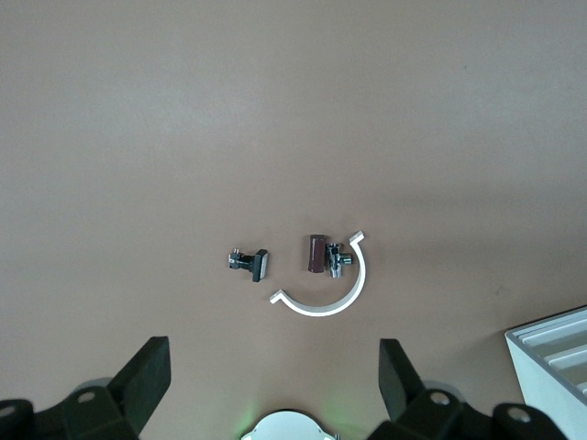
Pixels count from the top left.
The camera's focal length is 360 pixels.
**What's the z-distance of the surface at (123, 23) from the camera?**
55 centimetres

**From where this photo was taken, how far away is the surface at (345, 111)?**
57 centimetres

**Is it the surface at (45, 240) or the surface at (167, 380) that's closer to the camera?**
the surface at (167, 380)

